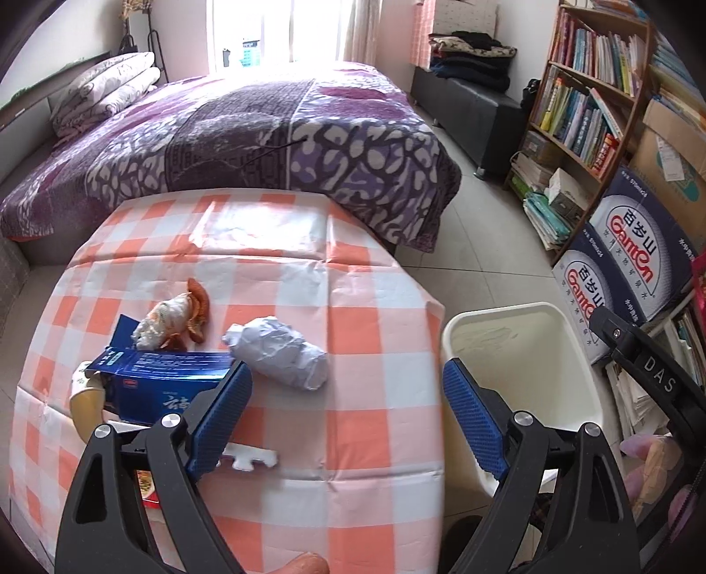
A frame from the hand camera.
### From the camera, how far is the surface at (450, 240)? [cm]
77.7 cm

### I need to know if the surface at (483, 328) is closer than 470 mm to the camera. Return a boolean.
True

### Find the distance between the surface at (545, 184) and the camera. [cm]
78.5 cm

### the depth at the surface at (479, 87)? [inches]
39.5 in

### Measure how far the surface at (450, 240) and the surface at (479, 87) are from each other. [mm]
1029 mm

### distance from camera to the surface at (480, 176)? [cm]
106.0 cm

